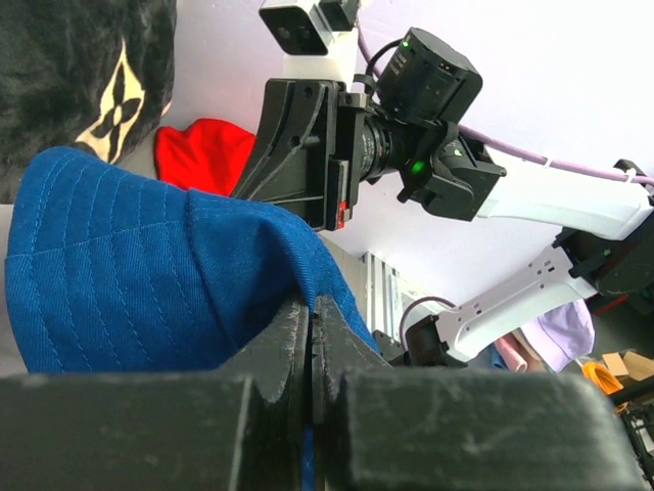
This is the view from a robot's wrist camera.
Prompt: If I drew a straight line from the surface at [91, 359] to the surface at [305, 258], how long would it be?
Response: They're about 2.6in apart.

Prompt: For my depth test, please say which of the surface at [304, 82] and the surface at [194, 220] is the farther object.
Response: Farther: the surface at [304, 82]

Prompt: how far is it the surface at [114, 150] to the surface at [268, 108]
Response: Around 12.7in, point to point.

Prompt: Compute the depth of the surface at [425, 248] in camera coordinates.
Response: Depth: 37.1in.

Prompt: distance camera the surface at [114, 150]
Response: Estimated at 21.2in.

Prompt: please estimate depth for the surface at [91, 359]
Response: It's about 4.7in away.

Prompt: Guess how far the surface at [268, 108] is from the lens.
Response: Its depth is about 12.0in.

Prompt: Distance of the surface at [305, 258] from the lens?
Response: The camera is 5.0in from the surface at [305, 258].

